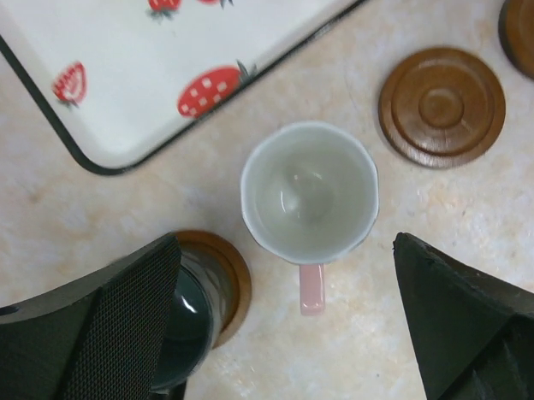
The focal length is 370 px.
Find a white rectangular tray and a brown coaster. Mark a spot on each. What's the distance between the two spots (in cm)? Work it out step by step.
White rectangular tray: pixel (127, 58), depth ≈ 34.7 cm
Brown coaster: pixel (442, 97), depth ≈ 33.1 cm
Offset in the image plane ≈ 29.3 cm
Depth offset = 34.7 − 33.1 = 1.6 cm
Total distance = √(offset in the image plane² + depth offset²) = √(29.3² + 1.6²) = 29.3 cm
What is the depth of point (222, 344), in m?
0.328
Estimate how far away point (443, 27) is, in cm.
34.0
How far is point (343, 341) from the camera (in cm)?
32.9
